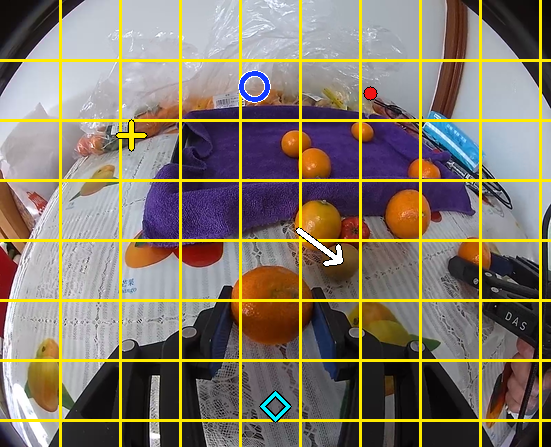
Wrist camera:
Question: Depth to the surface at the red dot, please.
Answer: ~24.5 cm

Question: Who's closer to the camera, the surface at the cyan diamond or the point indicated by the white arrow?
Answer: the surface at the cyan diamond

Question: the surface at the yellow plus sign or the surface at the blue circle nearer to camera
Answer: the surface at the yellow plus sign

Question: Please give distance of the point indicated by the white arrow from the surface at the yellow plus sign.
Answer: ~33.8 cm

